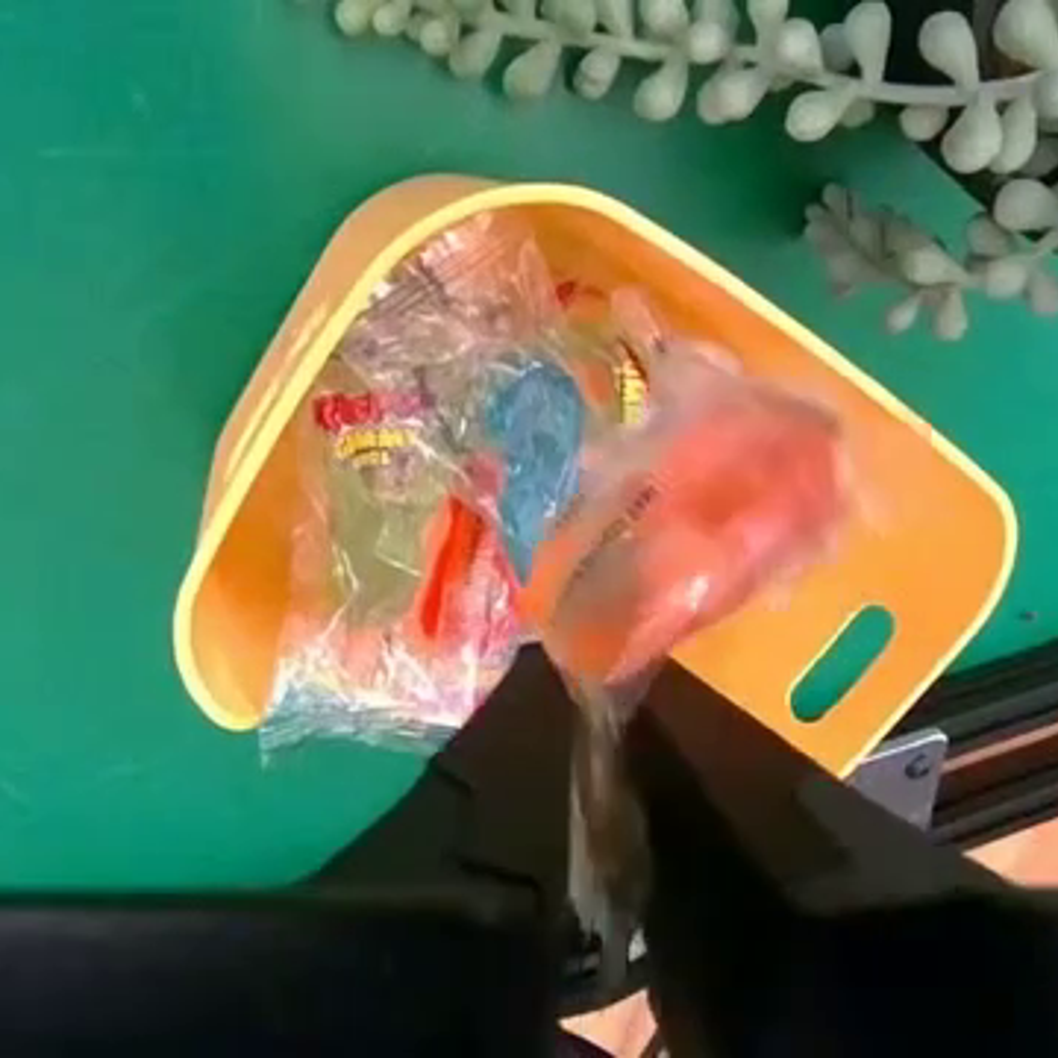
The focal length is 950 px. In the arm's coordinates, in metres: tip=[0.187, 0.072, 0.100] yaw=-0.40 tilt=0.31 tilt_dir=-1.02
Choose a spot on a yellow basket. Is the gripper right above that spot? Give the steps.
Yellow basket: pixel (924, 568)
Where the gripper would land: (484, 469)
Offset right in the picture ~ 0.100 m
Offset up in the picture ~ -0.040 m
Picture right, in the arm's axes = (cos(yaw), sin(yaw)) = (cos(-0.40), sin(-0.40)) = (0.921, -0.389)
Picture up, in the arm's axes = (-sin(yaw), cos(yaw)) = (0.389, 0.921)
Move = offset right * picture right + offset up * picture up = 0.100 * (0.921, -0.389) + (-0.040) * (0.389, 0.921) = (0.077, -0.076) m
New position = tip + move = (0.187, 0.072) + (0.077, -0.076) = (0.264, -0.004) m
Distance to move = sqrt(0.077**2 + (-0.076)**2) = 0.108 m
Lined up (within 0.02 m)? 0.108 >= 0.02, so no
